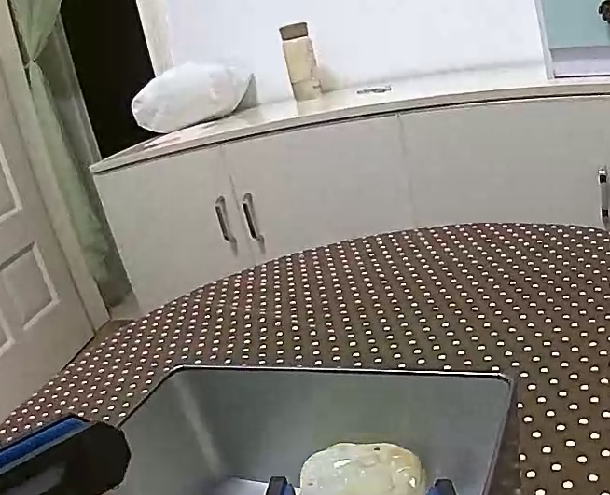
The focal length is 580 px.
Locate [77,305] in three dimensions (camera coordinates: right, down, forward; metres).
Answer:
(-0.952, 0.211, 2.278)

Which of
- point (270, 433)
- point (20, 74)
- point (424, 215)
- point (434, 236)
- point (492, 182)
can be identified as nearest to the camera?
point (270, 433)

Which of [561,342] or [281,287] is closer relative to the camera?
[561,342]

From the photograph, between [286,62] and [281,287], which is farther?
[286,62]

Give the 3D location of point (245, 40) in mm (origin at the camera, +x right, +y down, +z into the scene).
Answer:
(-171, -583, 1539)

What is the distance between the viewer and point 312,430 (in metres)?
0.218

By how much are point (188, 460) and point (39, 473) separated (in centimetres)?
12.3

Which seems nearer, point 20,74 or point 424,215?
point 424,215

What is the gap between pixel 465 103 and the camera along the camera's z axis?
3.000 ft

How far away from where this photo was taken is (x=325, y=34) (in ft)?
4.711

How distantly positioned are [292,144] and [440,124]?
28.2 centimetres

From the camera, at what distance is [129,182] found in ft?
4.198

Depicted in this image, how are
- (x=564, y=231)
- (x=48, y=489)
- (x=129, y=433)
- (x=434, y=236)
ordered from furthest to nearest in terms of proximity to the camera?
1. (x=434, y=236)
2. (x=564, y=231)
3. (x=129, y=433)
4. (x=48, y=489)

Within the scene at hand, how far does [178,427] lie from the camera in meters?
0.232

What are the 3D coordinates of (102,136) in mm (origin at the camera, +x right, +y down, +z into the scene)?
(-865, -498, 2344)

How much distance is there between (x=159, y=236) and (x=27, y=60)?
1382 mm

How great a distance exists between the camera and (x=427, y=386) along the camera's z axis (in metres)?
0.186

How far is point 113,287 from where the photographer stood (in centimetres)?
249.6

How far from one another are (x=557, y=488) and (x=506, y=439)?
7.6cm

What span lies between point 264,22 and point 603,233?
4.229 ft

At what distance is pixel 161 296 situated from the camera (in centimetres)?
138.3

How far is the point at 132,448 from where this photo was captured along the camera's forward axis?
8.11 inches

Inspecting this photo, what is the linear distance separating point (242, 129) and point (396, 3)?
21.45 inches
